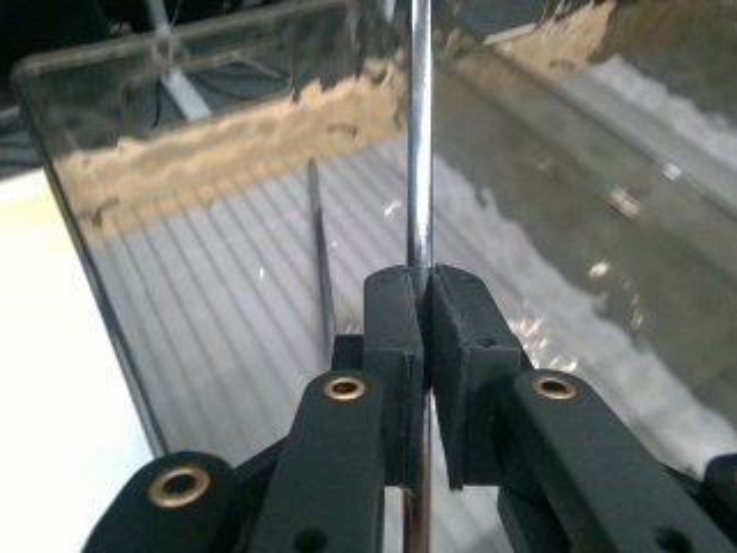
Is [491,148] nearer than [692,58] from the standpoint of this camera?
Yes

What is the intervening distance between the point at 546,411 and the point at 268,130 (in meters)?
0.244

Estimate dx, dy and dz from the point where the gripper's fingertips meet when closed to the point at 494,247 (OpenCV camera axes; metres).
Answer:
(0.049, -0.021, 0.122)

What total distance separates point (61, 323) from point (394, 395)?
190mm

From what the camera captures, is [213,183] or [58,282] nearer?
[58,282]

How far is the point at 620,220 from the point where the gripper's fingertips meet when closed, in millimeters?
120

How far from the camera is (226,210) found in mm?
254

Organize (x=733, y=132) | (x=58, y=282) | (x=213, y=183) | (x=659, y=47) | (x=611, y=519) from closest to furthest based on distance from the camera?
(x=611, y=519)
(x=58, y=282)
(x=213, y=183)
(x=733, y=132)
(x=659, y=47)

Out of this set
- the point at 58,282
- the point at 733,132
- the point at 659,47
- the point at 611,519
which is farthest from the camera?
the point at 659,47

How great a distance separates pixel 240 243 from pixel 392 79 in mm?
118

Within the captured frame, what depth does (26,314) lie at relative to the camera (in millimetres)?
214

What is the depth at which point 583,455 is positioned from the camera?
5.7 cm

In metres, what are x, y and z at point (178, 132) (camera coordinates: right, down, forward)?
(-0.095, -0.072, 0.251)

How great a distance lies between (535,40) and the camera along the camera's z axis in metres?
0.334

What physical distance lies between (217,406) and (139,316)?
0.186ft

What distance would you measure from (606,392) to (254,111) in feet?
0.707

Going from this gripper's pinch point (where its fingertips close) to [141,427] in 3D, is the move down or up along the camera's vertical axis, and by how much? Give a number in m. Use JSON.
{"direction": "down", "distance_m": 0.049}

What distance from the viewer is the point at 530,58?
33.9cm

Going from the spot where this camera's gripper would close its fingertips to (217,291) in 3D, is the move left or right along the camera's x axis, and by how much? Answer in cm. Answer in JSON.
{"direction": "left", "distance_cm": 7.8}

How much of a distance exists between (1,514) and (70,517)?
0.023 m

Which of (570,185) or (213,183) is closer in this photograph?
(570,185)

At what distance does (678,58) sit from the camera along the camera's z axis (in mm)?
316

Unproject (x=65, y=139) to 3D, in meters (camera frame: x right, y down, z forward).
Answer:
(-0.134, -0.060, 0.220)

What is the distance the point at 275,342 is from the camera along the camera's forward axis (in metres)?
0.210

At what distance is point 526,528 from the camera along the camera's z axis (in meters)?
0.067

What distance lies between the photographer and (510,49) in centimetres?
32.6

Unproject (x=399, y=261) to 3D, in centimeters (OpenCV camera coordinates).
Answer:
(1.5, -0.7, 23.8)
